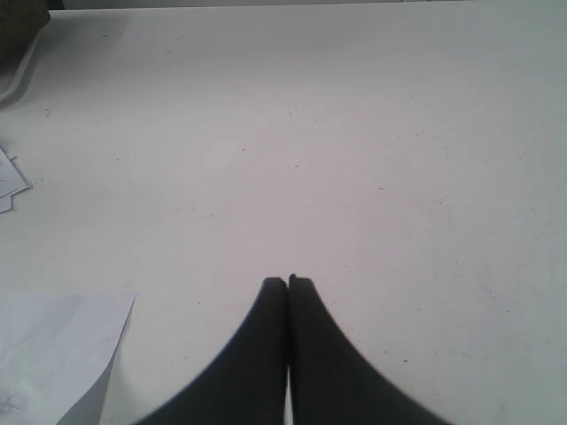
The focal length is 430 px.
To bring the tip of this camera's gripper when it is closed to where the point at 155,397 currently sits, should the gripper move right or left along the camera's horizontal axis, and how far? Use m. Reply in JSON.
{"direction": "left", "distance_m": 0.070}

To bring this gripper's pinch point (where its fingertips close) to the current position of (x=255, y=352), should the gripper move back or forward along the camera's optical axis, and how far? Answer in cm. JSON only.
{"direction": "back", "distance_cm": 4.0}

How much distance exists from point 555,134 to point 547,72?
0.127 m

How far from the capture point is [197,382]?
0.071 meters

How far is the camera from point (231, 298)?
28.1 centimetres

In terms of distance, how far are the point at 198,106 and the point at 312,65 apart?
0.151 m

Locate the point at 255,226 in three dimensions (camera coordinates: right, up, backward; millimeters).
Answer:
(-20, -25, -328)

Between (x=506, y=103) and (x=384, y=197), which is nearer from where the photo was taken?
(x=384, y=197)

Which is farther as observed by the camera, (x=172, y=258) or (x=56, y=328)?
(x=172, y=258)

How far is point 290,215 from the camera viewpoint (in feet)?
1.102

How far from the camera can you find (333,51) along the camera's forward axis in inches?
21.44

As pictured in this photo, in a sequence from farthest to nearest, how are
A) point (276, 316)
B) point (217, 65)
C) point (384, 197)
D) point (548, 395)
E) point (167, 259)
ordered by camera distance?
point (217, 65)
point (384, 197)
point (167, 259)
point (548, 395)
point (276, 316)

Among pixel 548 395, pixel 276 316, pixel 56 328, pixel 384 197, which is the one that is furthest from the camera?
pixel 384 197

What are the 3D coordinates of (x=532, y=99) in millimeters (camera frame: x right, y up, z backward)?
(257, 96, -452)

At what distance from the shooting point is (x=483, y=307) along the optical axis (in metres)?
0.273

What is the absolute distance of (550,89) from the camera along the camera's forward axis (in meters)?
0.465

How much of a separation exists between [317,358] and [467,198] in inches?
11.95

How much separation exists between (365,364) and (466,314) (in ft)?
0.722

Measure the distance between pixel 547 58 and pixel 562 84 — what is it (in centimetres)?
6.1

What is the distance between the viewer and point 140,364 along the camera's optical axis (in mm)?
252

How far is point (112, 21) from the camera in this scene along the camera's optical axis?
630 mm

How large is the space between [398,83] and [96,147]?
1.051 feet

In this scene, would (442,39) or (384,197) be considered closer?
(384,197)

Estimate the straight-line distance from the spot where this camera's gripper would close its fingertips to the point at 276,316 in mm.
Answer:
27

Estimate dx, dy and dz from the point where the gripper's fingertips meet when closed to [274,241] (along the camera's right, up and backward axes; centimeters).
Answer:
(-0.7, -0.3, -19.7)

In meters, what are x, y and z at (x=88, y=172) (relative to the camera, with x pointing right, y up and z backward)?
(-0.168, 0.018, -0.382)

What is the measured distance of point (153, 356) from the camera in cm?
25.5
